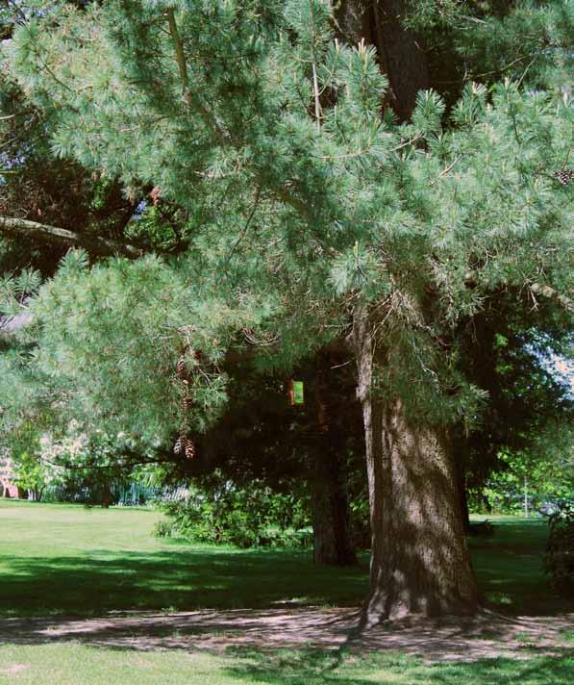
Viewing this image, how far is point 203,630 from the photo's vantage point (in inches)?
353

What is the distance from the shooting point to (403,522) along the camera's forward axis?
8.76 m

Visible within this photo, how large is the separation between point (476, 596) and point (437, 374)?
260cm

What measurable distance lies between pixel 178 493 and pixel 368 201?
1585cm

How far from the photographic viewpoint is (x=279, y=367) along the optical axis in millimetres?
7922

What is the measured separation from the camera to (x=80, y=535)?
2039 centimetres

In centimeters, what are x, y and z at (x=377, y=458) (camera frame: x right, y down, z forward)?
(91, 116, 902)

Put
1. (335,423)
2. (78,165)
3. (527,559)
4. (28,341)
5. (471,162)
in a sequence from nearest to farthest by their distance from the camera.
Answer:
(471,162)
(28,341)
(78,165)
(335,423)
(527,559)

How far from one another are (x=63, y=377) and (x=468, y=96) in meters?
3.62

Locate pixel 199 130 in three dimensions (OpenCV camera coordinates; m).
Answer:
(-0.56, -1.36, 5.78)

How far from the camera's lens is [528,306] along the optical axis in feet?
32.2

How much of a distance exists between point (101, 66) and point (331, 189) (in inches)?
70.3

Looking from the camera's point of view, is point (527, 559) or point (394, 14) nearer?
point (394, 14)

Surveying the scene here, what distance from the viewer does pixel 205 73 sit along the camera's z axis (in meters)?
5.45

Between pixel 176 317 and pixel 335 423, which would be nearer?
pixel 176 317

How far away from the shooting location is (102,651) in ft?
24.1

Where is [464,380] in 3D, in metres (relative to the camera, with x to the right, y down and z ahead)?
(1.50, 0.32, 7.59)

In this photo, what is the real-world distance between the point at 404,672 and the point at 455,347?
10.1ft

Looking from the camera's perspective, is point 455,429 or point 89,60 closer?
point 89,60

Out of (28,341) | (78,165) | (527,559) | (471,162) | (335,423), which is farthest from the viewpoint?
(527,559)

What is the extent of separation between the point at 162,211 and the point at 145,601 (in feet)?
16.4

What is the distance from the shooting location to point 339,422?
11797 mm

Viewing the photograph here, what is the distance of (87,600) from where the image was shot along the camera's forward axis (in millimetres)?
11344
